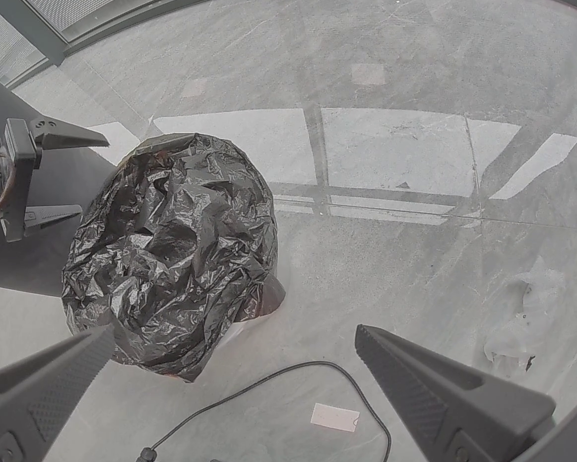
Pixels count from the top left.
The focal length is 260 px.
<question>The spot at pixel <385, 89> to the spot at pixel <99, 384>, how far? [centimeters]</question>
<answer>92.1cm.</answer>
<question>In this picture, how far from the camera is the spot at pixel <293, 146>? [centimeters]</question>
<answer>51.7cm.</answer>
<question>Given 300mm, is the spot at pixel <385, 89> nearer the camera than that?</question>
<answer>No.</answer>
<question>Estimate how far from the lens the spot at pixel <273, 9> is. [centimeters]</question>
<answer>68.0cm.</answer>
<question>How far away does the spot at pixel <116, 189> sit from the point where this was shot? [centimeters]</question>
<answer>24.8cm.</answer>
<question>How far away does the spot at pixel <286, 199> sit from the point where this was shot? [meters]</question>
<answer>0.493m.</answer>
